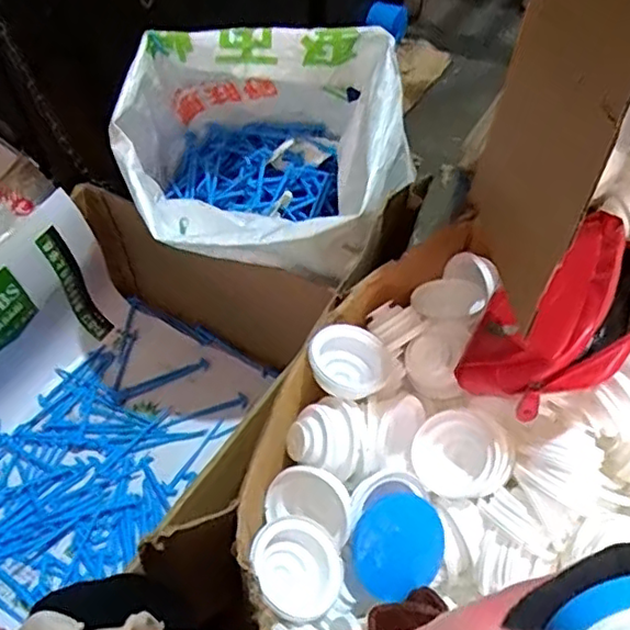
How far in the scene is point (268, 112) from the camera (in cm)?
102.4

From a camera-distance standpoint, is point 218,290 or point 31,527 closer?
point 31,527

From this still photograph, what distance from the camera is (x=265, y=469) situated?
1.678 feet

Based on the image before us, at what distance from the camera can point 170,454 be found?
0.924 metres

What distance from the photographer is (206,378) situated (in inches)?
39.17

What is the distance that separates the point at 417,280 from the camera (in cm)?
66.7

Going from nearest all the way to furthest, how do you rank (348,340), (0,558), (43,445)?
(348,340), (0,558), (43,445)

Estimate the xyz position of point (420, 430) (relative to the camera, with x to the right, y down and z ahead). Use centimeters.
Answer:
(9.6, 10.5, 58.0)

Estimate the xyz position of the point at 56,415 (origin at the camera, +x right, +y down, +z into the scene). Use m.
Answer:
(-0.388, 0.151, 0.962)

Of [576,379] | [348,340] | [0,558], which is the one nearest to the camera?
[576,379]

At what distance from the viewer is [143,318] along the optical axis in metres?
1.078

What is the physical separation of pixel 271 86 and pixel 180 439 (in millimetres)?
549

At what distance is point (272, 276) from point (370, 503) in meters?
0.687

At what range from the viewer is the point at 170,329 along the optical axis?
1.051 meters

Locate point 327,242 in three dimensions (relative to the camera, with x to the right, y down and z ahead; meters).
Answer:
(0.015, -0.086, 0.755)

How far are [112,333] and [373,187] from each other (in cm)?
54.2

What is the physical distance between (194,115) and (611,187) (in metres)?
0.640

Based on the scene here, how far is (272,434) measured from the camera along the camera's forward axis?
524 mm

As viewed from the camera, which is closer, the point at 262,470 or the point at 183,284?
the point at 262,470

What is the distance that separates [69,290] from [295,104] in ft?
1.485

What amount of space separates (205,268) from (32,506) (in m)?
0.461

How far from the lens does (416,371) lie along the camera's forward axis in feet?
2.009

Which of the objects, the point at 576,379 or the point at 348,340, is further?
the point at 348,340
